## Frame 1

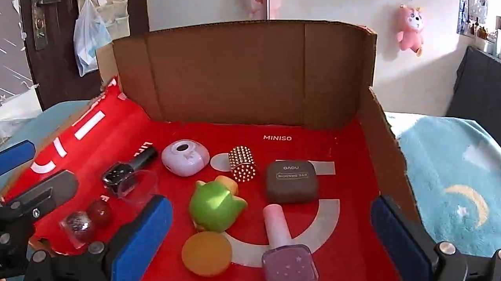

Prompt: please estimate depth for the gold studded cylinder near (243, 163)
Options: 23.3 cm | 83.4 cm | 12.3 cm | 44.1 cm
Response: 23.3 cm

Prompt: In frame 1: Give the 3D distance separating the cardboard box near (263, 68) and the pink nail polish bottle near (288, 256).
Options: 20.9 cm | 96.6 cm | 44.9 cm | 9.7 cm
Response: 20.9 cm

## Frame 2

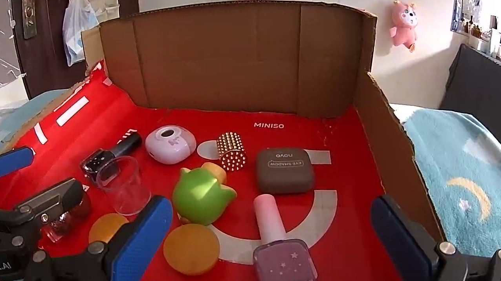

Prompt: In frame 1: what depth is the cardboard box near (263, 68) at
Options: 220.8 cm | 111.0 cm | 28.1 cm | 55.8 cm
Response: 28.1 cm

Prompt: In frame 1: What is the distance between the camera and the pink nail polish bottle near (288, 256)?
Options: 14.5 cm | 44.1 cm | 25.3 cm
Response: 14.5 cm

